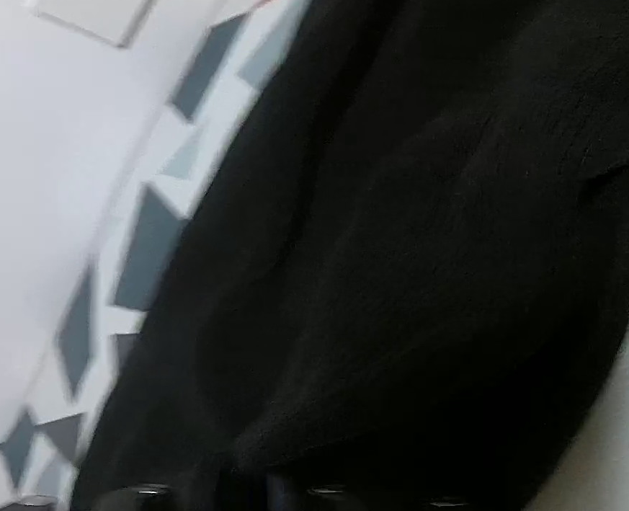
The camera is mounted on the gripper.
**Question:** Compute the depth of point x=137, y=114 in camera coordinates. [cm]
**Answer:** Roughly 50.8cm.

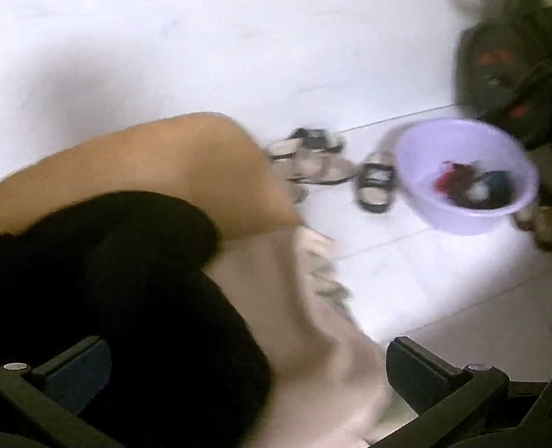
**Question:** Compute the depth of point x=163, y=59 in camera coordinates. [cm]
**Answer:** Roughly 127.1cm.

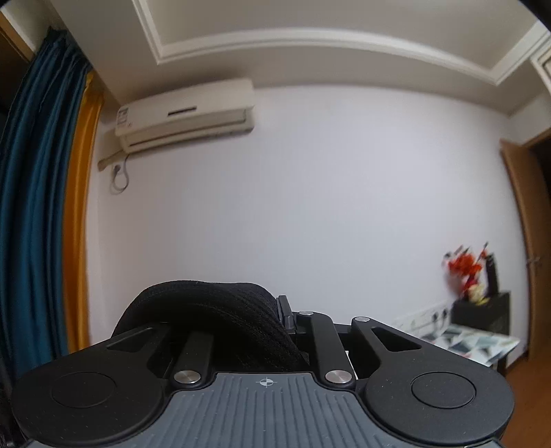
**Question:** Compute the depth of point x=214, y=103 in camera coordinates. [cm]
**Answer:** Roughly 128.6cm.

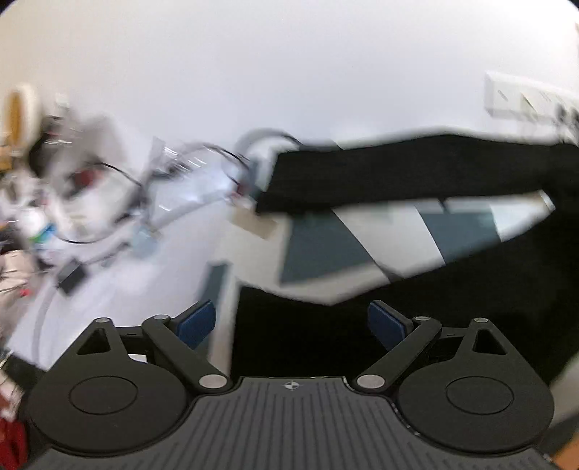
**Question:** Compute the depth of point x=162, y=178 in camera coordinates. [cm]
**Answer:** Roughly 54.5cm.

